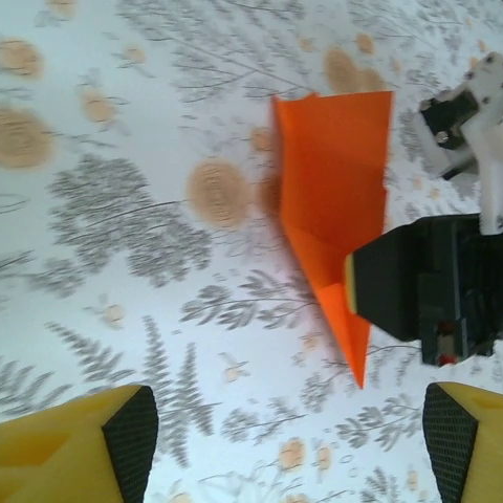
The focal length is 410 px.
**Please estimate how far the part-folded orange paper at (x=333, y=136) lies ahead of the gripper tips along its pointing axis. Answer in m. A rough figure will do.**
In the gripper's forward direction, the gap from the tips to the part-folded orange paper at (x=333, y=136) measures 0.22 m.

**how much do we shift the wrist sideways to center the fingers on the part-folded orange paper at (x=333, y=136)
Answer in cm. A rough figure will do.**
Lining my fingers up with the part-folded orange paper at (x=333, y=136) takes a sideways move of 3 cm to the right.

